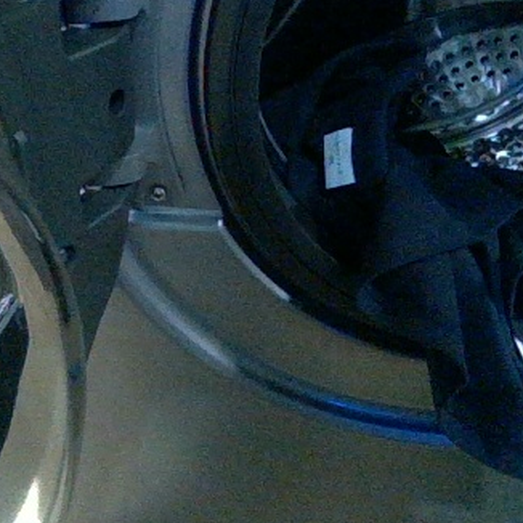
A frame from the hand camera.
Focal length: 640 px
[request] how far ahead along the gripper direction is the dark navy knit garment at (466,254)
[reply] 0.227 m
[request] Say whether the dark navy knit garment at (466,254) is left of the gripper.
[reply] no
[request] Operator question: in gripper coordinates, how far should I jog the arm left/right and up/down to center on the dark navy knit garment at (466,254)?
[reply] right: 0.132 m / down: 0.144 m
